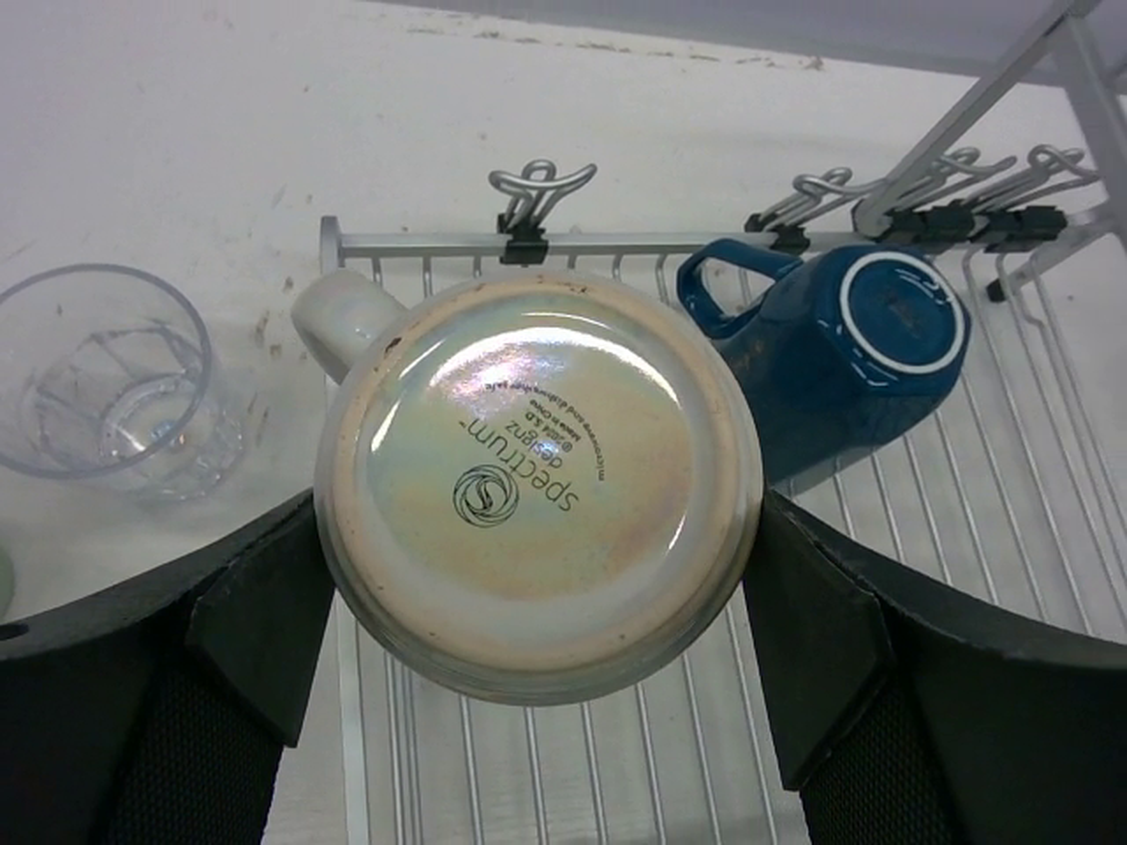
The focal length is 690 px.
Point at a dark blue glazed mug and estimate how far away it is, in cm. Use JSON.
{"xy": [847, 352], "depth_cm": 22.7}
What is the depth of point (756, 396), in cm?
26.5
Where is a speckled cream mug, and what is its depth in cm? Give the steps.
Position in the image: (541, 465)
Edge pixels: (318, 503), (758, 447)
Size in pixels = √((758 − 318)² + (503 − 447)²) = 444 px
Physical size ≈ 8.1 cm
Depth = focal length × physical size ÷ size in pixels = 690 × 8.1 ÷ 444 = 12.6 cm
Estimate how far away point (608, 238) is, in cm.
32.5
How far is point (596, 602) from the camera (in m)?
0.12
